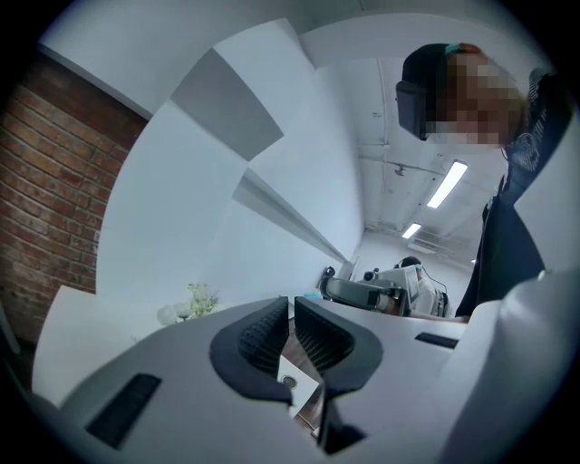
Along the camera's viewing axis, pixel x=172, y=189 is 1.3 ft out.
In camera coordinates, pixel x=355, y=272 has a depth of 13.1 ft.
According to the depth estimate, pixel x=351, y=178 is 6.3 ft from the camera.
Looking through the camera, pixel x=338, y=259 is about 9.4 ft away.
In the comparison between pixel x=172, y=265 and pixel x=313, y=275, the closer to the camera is pixel x=172, y=265.
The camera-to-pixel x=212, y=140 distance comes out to 1.4 ft.
